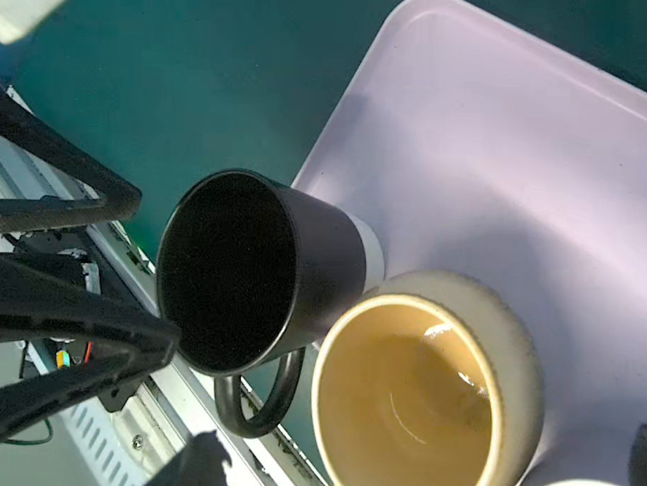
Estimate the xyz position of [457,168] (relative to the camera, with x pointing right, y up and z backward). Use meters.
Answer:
(0.084, 0.044, -0.280)

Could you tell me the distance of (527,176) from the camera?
0.256 meters

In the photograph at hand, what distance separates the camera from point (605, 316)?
231 millimetres

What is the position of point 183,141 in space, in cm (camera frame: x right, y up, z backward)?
(-11.2, 8.2, -41.6)

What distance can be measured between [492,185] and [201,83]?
26.3cm

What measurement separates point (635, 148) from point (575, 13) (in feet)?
0.279

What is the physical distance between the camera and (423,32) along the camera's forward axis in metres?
0.297

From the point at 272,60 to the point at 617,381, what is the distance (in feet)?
1.021

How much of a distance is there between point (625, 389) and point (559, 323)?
0.043m

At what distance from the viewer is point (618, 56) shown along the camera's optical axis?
231 millimetres

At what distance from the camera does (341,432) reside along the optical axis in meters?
0.224

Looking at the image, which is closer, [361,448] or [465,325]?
[465,325]

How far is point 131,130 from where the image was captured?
0.453 metres

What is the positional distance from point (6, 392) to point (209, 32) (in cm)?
32.1

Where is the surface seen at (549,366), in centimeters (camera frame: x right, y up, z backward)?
(12.3, -6.2, -24.6)

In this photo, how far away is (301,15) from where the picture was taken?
35.8 centimetres

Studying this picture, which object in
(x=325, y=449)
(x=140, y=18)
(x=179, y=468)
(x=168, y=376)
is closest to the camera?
(x=179, y=468)

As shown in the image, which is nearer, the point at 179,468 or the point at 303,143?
the point at 179,468

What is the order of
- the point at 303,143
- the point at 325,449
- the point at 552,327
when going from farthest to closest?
1. the point at 303,143
2. the point at 552,327
3. the point at 325,449

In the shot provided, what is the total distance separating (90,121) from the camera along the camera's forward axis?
486 mm

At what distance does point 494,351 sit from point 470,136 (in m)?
0.139

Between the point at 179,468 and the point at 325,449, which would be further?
the point at 325,449

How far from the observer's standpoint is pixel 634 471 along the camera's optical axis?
0.289ft
